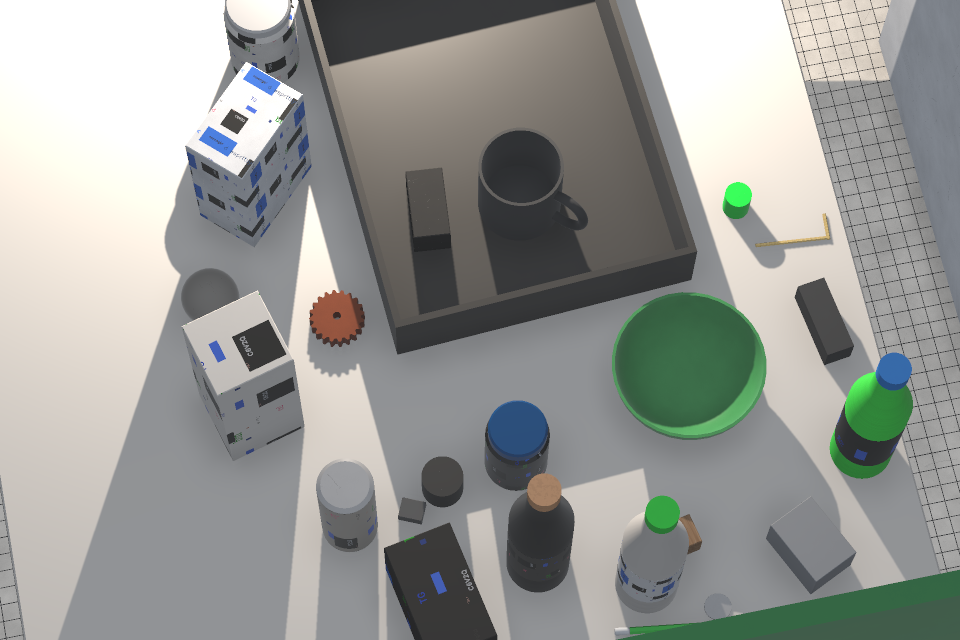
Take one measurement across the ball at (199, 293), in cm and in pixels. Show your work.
Actual size ~ 5.3 cm
Edges: (181, 302), (231, 278)
Apparent size = sqrt((231 - 181)**2 + (302 - 278)**2) = 55 px
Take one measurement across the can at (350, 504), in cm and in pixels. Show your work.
Actual size ~ 5.1 cm
Edges: (319, 508), (375, 501)
Apparent size = sqrt((375 - 319)**2 + (508 - 501)**2) = 56 px
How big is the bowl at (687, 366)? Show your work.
Actual size ~ 14.7 cm
Edges: (612, 366), (766, 366)
Apparent size = 766 - 612 = 154 px
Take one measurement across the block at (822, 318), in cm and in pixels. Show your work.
Actual size ~ 8.1 cm
Edges: (807, 283), (840, 359)
Apparent size = sqrt((840 - 807)**2 + (359 - 283)**2) = 83 px
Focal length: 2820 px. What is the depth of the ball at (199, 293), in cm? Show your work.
Distance = focal length * actual size / apparent size = 2820 * 5.3 / 55 = 271.7 cm
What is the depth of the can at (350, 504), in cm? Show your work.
Distance = focal length * actual size / apparent size = 2820 * 5.1 / 56 = 256.8 cm
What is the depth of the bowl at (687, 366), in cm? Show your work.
Distance = focal length * actual size / apparent size = 2820 * 14.7 / 154 = 269.2 cm
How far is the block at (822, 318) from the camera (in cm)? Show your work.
Distance = focal length * actual size / apparent size = 2820 * 8.1 / 83 = 275.2 cm
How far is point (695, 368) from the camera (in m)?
2.750
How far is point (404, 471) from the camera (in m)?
2.716
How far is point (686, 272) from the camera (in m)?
2.764
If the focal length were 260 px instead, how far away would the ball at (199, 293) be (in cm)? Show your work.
Distance = focal length * actual size / apparent size = 260 * 5.3 / 55 = 25.1 cm
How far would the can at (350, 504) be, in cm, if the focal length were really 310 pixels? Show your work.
Distance = focal length * actual size / apparent size = 310 * 5.1 / 56 = 28.2 cm
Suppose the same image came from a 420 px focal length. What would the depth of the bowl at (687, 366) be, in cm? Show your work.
Distance = focal length * actual size / apparent size = 420 * 14.7 / 154 = 40.1 cm
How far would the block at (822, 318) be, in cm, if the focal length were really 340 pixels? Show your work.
Distance = focal length * actual size / apparent size = 340 * 8.1 / 83 = 33.2 cm
